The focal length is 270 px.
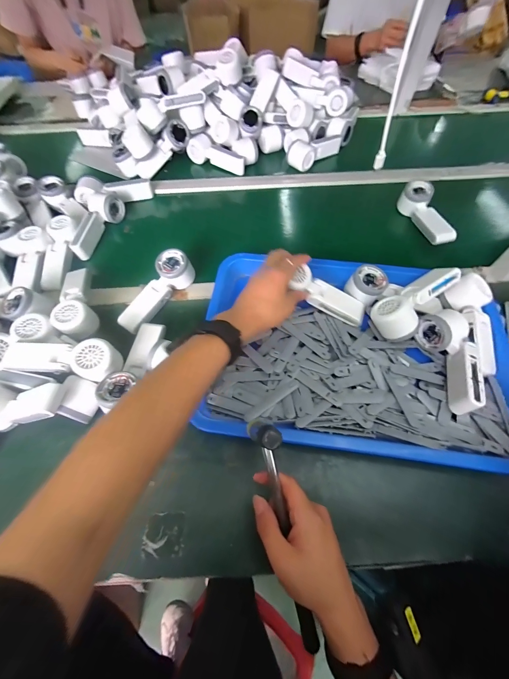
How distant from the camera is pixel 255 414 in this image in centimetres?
38.7

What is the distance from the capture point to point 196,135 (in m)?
0.73

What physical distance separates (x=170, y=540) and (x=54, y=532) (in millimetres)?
196

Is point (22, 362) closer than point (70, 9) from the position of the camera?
Yes

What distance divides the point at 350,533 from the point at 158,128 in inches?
36.08

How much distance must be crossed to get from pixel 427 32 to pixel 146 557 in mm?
1332

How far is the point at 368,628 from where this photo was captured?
10.69 inches

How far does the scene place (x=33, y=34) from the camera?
43.48 inches

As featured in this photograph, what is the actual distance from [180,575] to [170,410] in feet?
0.73

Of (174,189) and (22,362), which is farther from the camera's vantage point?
(174,189)

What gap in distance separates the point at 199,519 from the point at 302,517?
5.78 inches

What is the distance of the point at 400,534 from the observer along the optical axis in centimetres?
33.3

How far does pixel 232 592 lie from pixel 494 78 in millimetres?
2020

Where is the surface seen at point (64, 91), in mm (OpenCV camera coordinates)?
(-742, -966, 1056)

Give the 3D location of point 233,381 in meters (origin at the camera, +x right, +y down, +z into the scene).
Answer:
(-0.033, 0.066, 0.425)

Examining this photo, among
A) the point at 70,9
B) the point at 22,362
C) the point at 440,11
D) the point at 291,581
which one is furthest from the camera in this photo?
the point at 70,9

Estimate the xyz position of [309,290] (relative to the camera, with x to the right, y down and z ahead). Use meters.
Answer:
(0.089, -0.079, 0.437)

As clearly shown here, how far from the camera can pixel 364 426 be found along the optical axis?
0.37 meters

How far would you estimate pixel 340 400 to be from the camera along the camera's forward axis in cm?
38.7

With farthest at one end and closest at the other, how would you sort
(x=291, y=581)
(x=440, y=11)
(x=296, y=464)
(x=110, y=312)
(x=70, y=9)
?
(x=70, y=9)
(x=440, y=11)
(x=110, y=312)
(x=296, y=464)
(x=291, y=581)

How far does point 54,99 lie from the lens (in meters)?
1.05

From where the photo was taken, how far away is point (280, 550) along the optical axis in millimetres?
278

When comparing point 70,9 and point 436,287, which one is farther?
point 70,9
